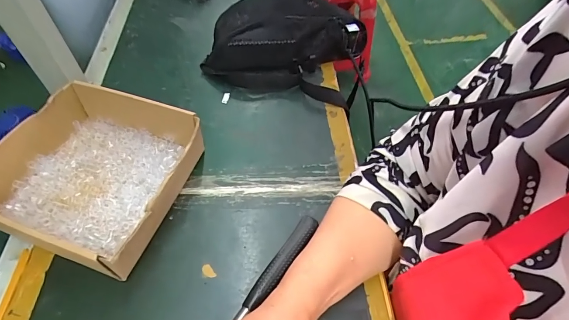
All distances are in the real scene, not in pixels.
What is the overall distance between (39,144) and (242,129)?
272 mm

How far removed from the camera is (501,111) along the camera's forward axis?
25.3cm

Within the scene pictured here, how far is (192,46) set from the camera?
580mm

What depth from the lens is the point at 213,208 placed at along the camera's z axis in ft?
1.329

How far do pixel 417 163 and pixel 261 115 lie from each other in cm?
25.9

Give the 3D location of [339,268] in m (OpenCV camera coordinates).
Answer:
(0.052, 0.103, 0.313)

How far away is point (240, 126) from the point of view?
506 mm

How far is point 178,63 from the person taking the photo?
21.78 inches

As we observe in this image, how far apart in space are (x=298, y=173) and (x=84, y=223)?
267 millimetres

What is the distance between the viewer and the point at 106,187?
0.394 metres

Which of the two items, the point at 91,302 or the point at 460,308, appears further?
the point at 91,302

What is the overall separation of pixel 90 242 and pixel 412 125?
37.2 cm

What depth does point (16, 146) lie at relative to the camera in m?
0.382

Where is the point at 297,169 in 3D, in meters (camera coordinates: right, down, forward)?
(0.017, 0.013, 0.451)

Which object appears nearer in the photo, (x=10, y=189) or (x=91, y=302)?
(x=91, y=302)

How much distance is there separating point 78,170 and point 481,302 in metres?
0.447

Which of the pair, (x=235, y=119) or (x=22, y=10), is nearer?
(x=22, y=10)

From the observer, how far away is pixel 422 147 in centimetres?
33.9

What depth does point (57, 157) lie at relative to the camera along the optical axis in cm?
41.4

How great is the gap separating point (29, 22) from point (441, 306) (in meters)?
0.516

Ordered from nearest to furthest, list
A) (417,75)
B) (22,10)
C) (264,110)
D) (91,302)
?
(91,302) < (22,10) < (264,110) < (417,75)

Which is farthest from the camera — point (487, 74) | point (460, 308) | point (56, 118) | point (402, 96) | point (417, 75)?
point (402, 96)

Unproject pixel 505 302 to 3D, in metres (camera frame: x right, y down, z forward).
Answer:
(0.148, 0.096, 0.228)
